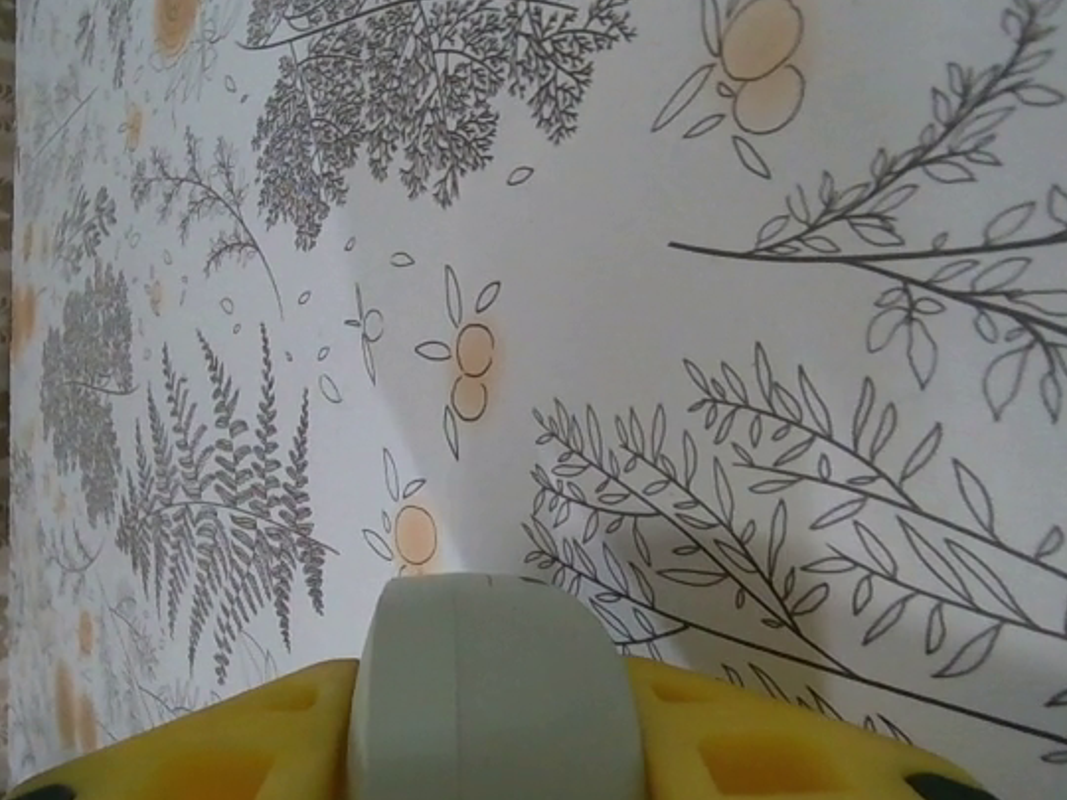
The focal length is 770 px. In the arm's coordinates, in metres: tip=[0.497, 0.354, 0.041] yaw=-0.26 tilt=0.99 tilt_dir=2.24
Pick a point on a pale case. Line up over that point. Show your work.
Pale case: pixel (489, 721)
Spot straight below the gripper: (608, 666)
Gap right in the picture ≈ 0.017 m, after correcting for the viewing angle (in raw pixels, the point is left of the landing spot)
Gap up in the picture ≈ 0.003 m
Picture right, in the arm's axes = (cos(yaw), sin(yaw)) = (cos(-0.26), sin(-0.26)) = (0.966, -0.257)
Picture up, in the arm's axes = (-sin(yaw), cos(yaw)) = (0.257, 0.966)
Move = gap right × picture right + gap up × picture up = 0.017 × (0.966, -0.257) + 0.003 × (0.257, 0.966) = (0.017, -0.001) m
Target = tip + move = (0.497, 0.354) + (0.017, -0.001) = (0.514, 0.353) m
Length of the move = √(0.017² + (-0.001)²) = 0.017 m
Lined up before moving (within 0.02 m)? 0.017 < 0.02, so yes
